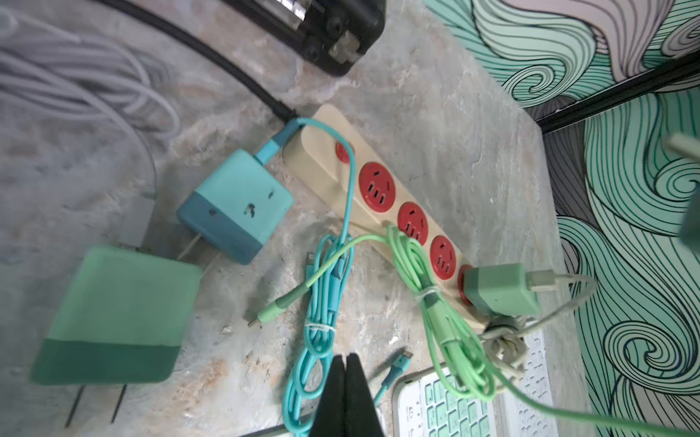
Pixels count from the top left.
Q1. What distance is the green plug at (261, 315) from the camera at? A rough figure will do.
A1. 6 in

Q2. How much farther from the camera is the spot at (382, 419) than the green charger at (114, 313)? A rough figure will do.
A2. 3 in

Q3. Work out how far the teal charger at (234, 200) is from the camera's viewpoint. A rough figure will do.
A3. 5 in

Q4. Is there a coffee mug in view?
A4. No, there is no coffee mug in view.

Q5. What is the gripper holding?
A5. The gripper doesn't appear to be holding anything.

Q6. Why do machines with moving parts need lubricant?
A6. Lubricant reduces friction and wear between the moving parts.

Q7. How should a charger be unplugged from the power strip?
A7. Grip the charger by its body and pull it straight out, rather than tugging on the cable.

